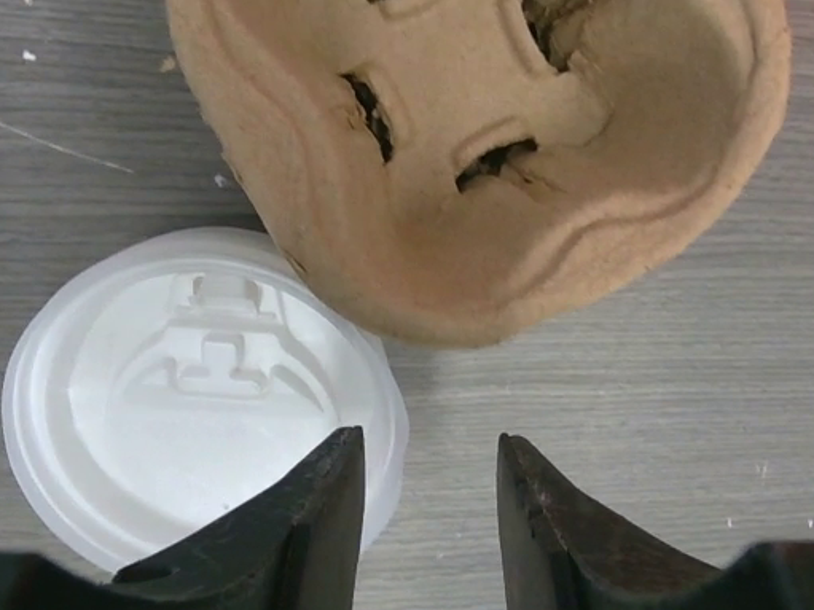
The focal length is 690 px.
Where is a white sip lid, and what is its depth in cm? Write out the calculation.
Position in the image: (188, 370)
Opposite edges: (2, 412), (394, 379)
Span in pixels = √((394 - 2)² + (412 - 379)²) = 393 px
Real span ≈ 9.1 cm
Depth = focal length × real span / span in pixels = 690 × 9.1 / 393 = 16.0 cm
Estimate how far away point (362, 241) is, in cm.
12.9
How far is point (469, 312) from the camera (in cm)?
13.1
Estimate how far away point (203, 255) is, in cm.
15.4
